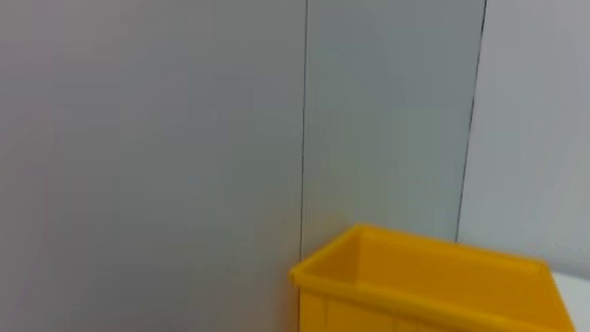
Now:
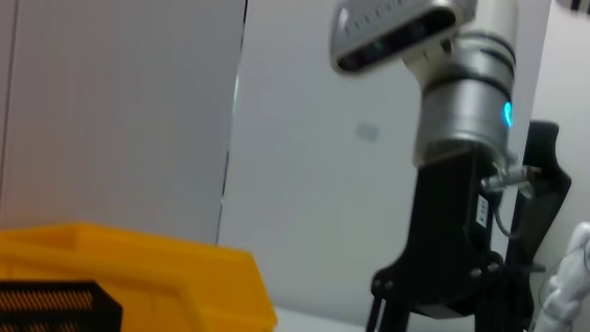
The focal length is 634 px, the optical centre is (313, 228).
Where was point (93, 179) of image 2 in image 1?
[367, 178]
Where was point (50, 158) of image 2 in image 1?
[336, 173]
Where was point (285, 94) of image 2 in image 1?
[542, 34]
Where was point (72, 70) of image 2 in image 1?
[351, 80]
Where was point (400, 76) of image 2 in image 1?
out of view
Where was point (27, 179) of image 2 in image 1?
[320, 199]
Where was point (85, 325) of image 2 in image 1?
out of view
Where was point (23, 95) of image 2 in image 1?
[315, 123]
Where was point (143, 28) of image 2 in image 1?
[406, 7]
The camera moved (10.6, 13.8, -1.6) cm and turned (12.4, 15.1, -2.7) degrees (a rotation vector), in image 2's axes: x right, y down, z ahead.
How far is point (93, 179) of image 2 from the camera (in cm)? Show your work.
In image 1: (367, 178)
Lens distortion: small
Without the rotation = (367, 178) rotated by (-12.4, -15.1, 2.7) degrees = (197, 315)
Parallax in y = 315 − 179 = 136 px
Pixels from centre = 315 − 228 = 87 px
Depth = (focal length × move down − pixels from centre × move ahead) ÷ parallax = (634 × 13.8 − 87 × (-1.6)) ÷ 136 = (8749.2 − (-139.2)) ÷ 136 = 8888.4 ÷ 136 = 65.4 cm
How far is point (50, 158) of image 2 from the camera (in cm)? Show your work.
In image 1: (336, 173)
Lens distortion: small
Without the rotation = (336, 173) rotated by (-12.4, -15.1, 2.7) degrees = (165, 309)
Parallax in y = 309 − 158 = 151 px
Pixels from centre = 309 − 228 = 81 px
Depth = (focal length × move down − pixels from centre × move ahead) ÷ parallax = (634 × 13.8 − 81 × (-1.6)) ÷ 151 = (8749.2 − (-129.6)) ÷ 151 = 8878.8 ÷ 151 = 58.8 cm
